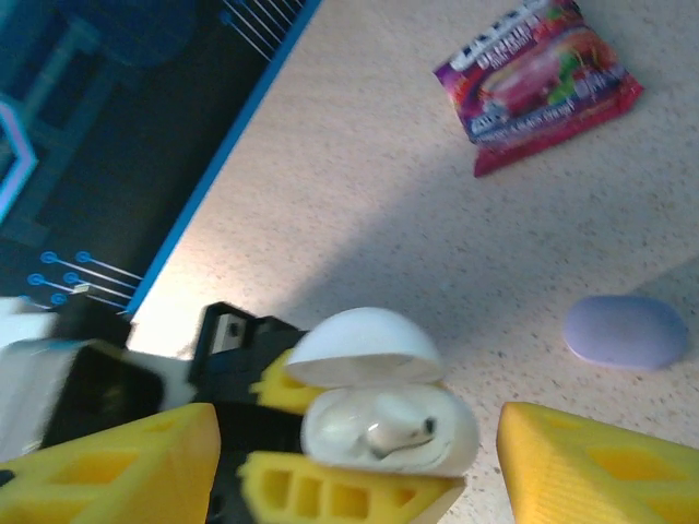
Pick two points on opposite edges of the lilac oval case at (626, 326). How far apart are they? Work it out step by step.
Real span ≈ 4.0 cm
Opposite edges: (626, 296), (626, 367)
Span in pixels = 367 - 296 = 71 px
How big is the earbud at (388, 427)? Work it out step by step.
Real span ≈ 1.5 cm
Opposite edges: (369, 418), (423, 444)
Span in pixels = √((423 - 369)² + (444 - 418)²) = 60 px
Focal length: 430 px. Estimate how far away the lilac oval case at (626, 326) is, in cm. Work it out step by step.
Distance from the camera = focal length · real span / span in pixels = 430 · 4.0 / 71 = 24.2 cm
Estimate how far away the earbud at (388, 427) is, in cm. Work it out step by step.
Distance from the camera = focal length · real span / span in pixels = 430 · 1.5 / 60 = 10.8 cm
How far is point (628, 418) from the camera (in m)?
0.239
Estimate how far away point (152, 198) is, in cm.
68.5
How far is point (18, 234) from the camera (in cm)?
58.5
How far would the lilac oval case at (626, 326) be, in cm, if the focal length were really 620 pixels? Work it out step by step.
Distance from the camera = focal length · real span / span in pixels = 620 · 4.0 / 71 = 34.9 cm
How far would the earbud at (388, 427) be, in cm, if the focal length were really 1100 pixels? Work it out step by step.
Distance from the camera = focal length · real span / span in pixels = 1100 · 1.5 / 60 = 27.5 cm
